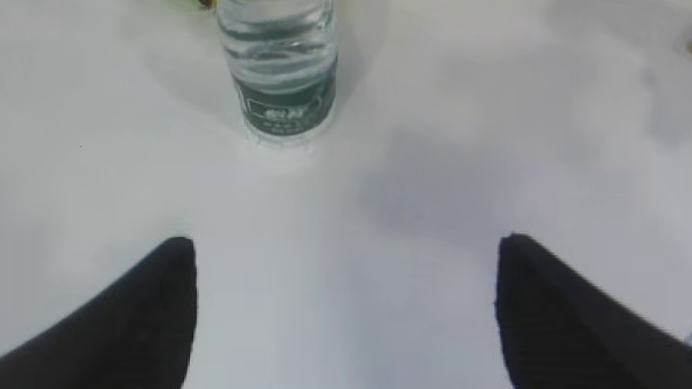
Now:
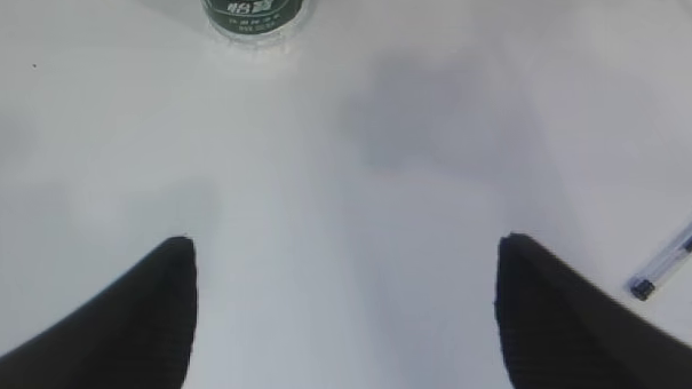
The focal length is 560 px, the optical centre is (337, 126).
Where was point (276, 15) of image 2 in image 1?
[305, 121]
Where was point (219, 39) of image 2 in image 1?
[249, 138]
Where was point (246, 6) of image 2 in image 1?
[281, 112]
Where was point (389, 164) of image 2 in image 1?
[396, 266]
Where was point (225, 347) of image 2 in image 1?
out of view
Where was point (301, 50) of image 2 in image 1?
[322, 154]
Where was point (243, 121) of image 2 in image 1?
[264, 214]
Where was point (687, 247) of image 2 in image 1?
hidden
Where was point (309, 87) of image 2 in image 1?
[327, 187]
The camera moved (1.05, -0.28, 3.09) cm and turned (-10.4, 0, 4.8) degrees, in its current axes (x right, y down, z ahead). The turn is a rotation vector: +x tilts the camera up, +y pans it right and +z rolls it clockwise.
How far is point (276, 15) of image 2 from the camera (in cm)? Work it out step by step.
In image 1: (305, 121)
Lens distortion: small
Without the rotation = (305, 121) rotated by (10.4, 0, -4.8) degrees = (300, 21)
Parallax in x = 300 - 276 = 24 px
Pixels from centre = 300 - 337 = -37 px
Depth = (focal length * move right - pixels from centre * move ahead) / parallax = (560 * 1.05 - (-37) * 3.09) / 24 = (588 - (-114.33)) / 24 = 702.33 / 24 = 29.3 cm
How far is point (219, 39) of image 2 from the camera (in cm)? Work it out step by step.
In image 1: (249, 138)
Lens distortion: small
Without the rotation = (249, 138) rotated by (10.4, 0, -4.8) degrees = (245, 43)
Parallax in x = 245 - 219 = 26 px
Pixels from centre = 245 - 337 = -92 px
Depth = (focal length * move right - pixels from centre * move ahead) / parallax = (560 * 1.05 - (-92) * 3.09) / 26 = (588 - (-284.28)) / 26 = 872.28 / 26 = 33.5 cm
